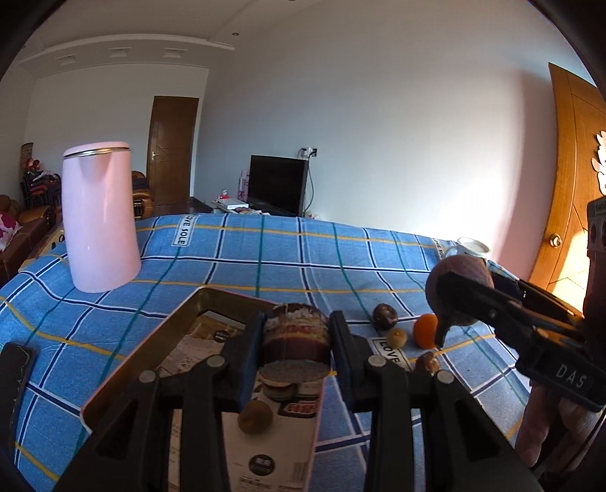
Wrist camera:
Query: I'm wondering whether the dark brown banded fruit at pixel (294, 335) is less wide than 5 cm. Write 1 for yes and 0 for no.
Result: 1
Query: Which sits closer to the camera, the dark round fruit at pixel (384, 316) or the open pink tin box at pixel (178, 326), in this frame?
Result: The open pink tin box
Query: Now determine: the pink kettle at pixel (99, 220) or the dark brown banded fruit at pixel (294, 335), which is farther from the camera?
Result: The pink kettle
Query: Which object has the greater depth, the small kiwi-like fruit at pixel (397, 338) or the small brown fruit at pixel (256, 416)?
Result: The small kiwi-like fruit
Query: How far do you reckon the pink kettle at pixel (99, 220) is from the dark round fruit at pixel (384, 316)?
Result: Roughly 41.4 cm
